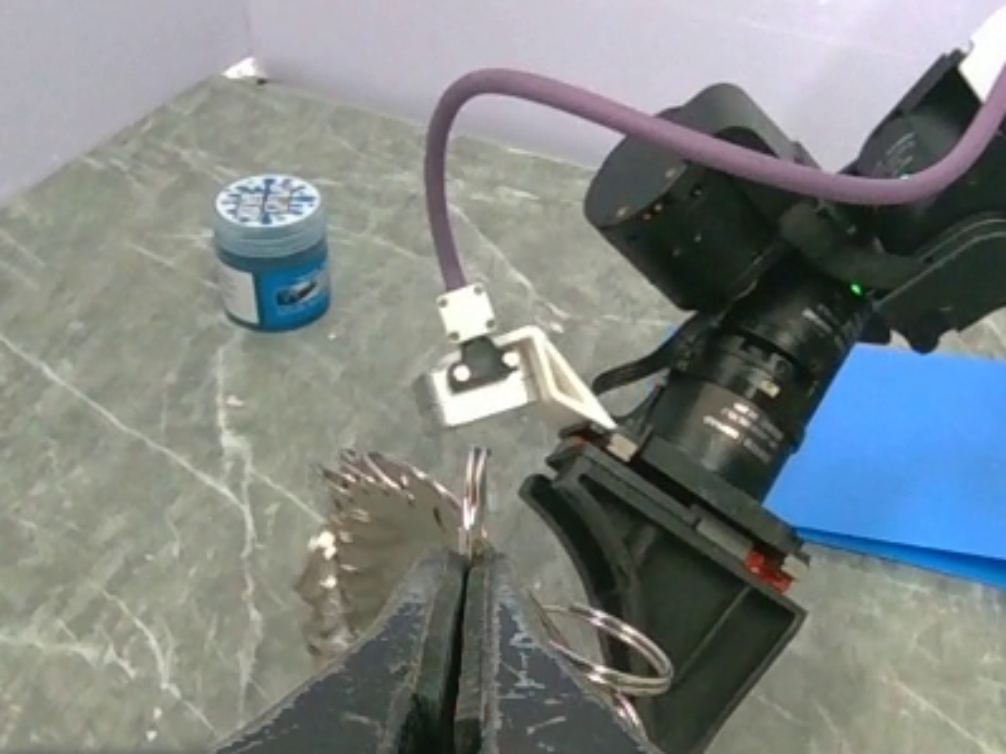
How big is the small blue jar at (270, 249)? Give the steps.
Actual size ≈ 8.8 cm
Opposite edges: (267, 175), (274, 328)
Size in pixels = sqrt((274 - 267)^2 + (328 - 175)^2) = 153 px
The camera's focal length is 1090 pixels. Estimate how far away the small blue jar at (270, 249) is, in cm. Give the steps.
Depth = focal length * actual size / size in pixels = 1090 * 8.8 / 153 = 62.7 cm
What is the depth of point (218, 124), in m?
0.829
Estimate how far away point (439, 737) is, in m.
0.087
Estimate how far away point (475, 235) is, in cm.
73.2
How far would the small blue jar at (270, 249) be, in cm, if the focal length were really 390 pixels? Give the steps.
Depth = focal length * actual size / size in pixels = 390 * 8.8 / 153 = 22.4 cm
